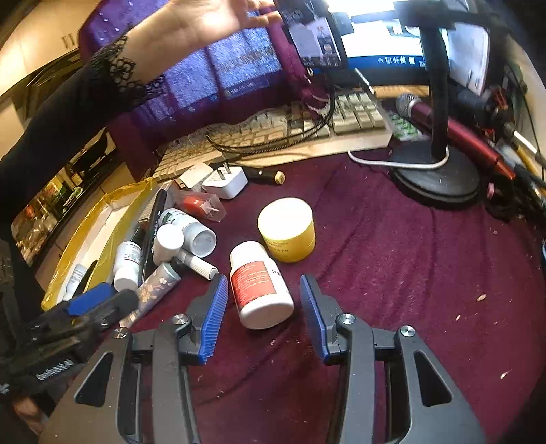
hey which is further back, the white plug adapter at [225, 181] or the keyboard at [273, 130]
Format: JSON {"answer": "keyboard"}
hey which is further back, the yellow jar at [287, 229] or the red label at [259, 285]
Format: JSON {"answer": "yellow jar"}
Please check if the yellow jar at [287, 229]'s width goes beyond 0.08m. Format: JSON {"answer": false}
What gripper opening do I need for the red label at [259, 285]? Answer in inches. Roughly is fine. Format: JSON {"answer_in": 1}
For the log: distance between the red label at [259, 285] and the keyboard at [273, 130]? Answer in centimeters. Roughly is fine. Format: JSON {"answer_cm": 25}
